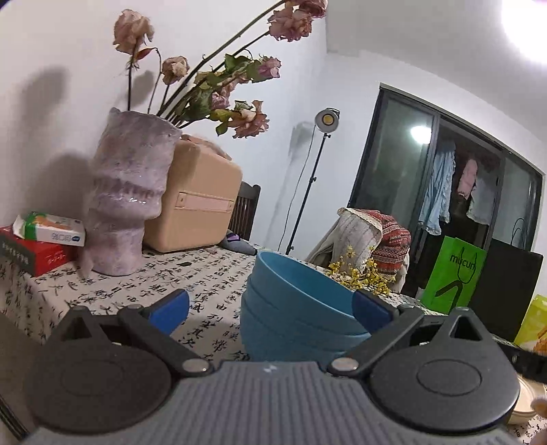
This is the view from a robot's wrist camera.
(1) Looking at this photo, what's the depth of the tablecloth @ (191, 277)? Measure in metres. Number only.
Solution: 0.45
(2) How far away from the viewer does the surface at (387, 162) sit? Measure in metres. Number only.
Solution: 2.21
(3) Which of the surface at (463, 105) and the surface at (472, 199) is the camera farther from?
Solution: surface at (472, 199)
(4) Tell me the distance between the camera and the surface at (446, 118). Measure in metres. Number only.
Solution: 2.03
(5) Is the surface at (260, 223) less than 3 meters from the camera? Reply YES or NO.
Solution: YES
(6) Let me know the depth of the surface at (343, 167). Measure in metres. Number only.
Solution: 2.15
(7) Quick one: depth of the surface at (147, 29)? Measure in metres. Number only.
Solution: 0.24
